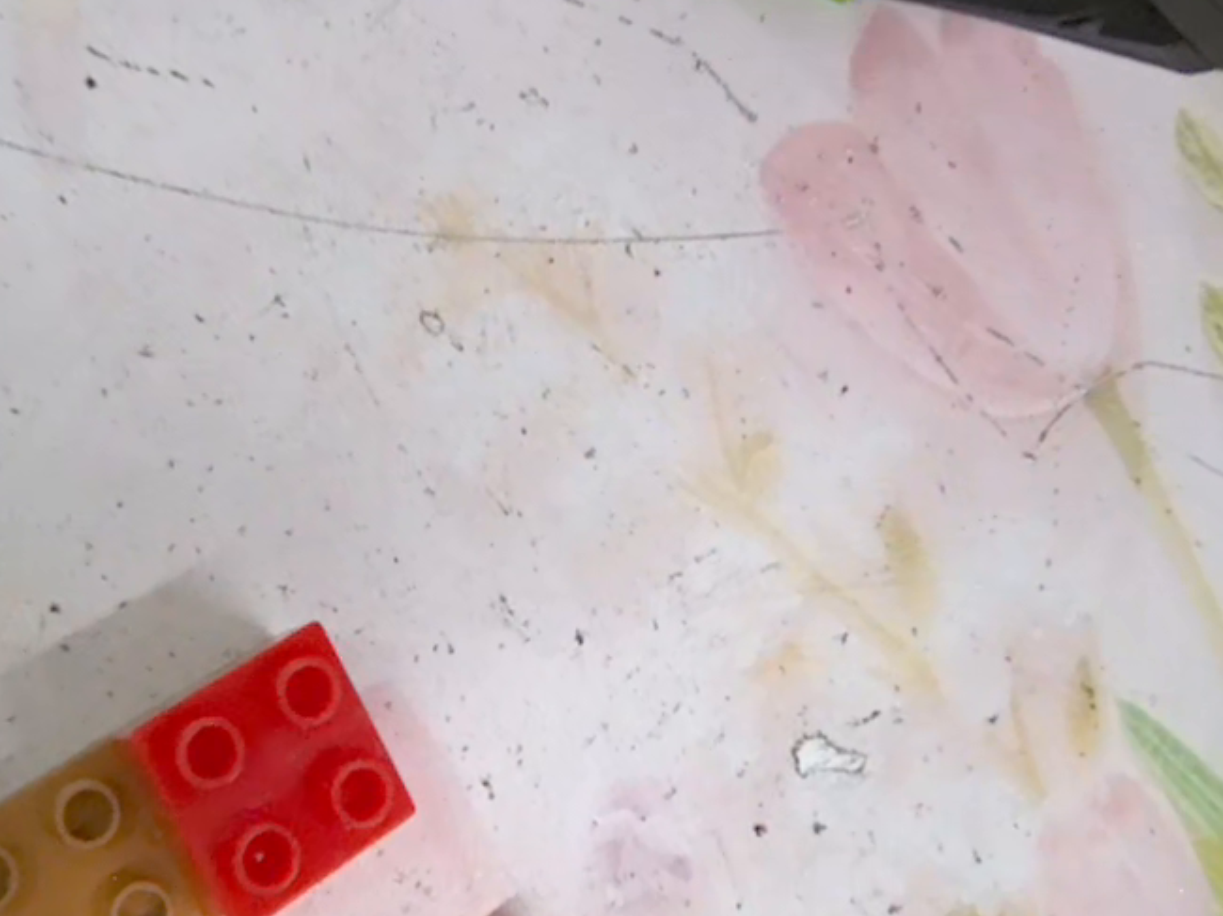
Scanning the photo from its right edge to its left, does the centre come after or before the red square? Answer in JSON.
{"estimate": "before"}
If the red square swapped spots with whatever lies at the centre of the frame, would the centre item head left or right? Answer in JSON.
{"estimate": "left"}
